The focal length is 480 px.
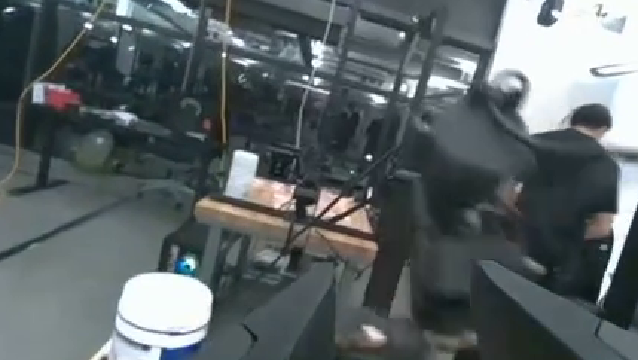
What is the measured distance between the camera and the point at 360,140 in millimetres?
4242

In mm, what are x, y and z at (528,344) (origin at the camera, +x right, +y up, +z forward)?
(34, -27, 74)

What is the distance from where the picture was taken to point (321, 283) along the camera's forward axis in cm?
9.0

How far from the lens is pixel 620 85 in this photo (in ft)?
13.48

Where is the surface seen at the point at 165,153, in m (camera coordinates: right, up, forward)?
(-1.333, 0.225, 4.402)

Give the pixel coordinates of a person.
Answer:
[586,194]

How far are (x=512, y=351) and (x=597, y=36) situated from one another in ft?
16.30

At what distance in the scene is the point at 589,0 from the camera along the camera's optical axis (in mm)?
4145

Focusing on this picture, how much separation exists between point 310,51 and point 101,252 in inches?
100.10

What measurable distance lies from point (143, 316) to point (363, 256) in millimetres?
1355

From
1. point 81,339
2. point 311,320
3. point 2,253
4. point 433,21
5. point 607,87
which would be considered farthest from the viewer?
point 607,87

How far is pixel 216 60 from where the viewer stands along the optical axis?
462.9 centimetres

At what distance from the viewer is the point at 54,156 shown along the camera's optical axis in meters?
4.75

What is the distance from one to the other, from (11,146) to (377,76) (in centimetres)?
344.0

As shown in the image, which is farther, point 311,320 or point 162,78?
point 162,78

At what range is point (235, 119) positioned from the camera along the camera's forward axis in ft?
14.92

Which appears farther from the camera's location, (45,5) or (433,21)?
(45,5)

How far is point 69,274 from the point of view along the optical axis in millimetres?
2892
